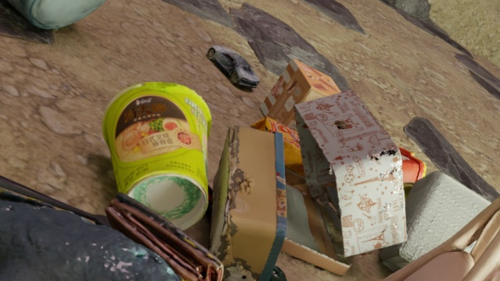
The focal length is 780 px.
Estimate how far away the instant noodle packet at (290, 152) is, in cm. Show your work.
Edges: (259, 120), (309, 183)
Real size ≈ 11.0 cm
Size in pixels = √((309 − 259)² + (183 − 120)²) = 80 px
Distance from the camera = focal length × real size ÷ size in pixels = 780 × 11.0 ÷ 80 = 107.2 cm
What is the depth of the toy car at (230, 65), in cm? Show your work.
Edges: (213, 45), (254, 88)
Real size ≈ 9.3 cm
Size in pixels = √((254 − 213)² + (88 − 45)²) = 59 px
Distance from the camera = focal length × real size ÷ size in pixels = 780 × 9.3 ÷ 59 = 122.9 cm
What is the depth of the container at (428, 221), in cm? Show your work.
Edges: (381, 263), (471, 189)
Real size ≈ 14.4 cm
Size in pixels = √((471 − 381)² + (263 − 189)²) = 117 px
Distance from the camera = focal length × real size ÷ size in pixels = 780 × 14.4 ÷ 117 = 96.0 cm
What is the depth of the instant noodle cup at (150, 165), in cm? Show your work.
Edges: (177, 83), (177, 227)
Real size ≈ 13.8 cm
Size in pixels = 227 − 83 = 144 px
Distance from the camera = focal length × real size ÷ size in pixels = 780 × 13.8 ÷ 144 = 74.8 cm
